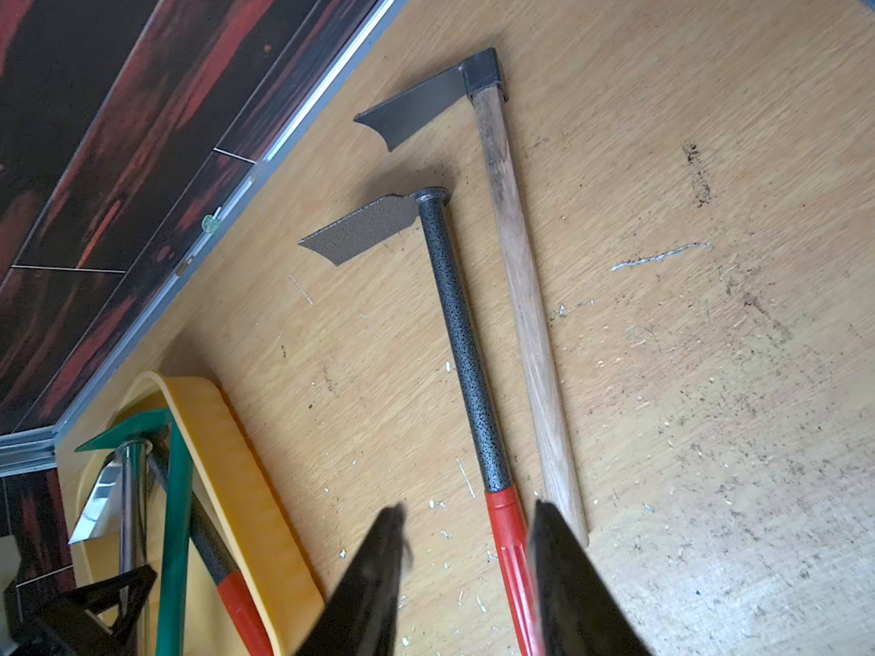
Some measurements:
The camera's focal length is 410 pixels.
Query: From the fingertips, how far forward (along the gripper axis) is the wooden handle at (556, 459)? I need it in centimeters. Return JSON.
Result: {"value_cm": 14.9}
Query: Does the wooden handle at (556, 459) lie left or right of the jaws? Return JSON.
Result: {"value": "right"}
